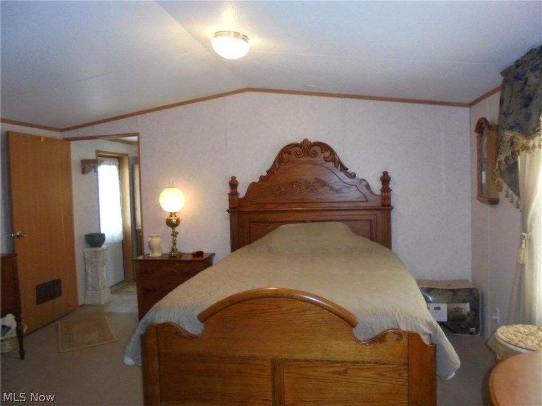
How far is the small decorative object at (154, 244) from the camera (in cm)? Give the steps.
Endpoints: (154, 234), (155, 257)
Physical size ≈ 24.7 cm
Size in pixels = √((155 - 154)² + (257 - 234)²) = 23 px
Focal length ≈ 410 px
Depth = focal length · physical size / size in pixels = 410 · 24.7 / 23 = 440.3 cm
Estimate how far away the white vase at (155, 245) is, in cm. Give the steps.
Endpoints: (154, 233), (154, 257)
Physical size ≈ 25.1 cm
Size in pixels = 257 - 233 = 24 px
Depth = focal length · physical size / size in pixels = 410 · 25.1 / 24 = 428.8 cm
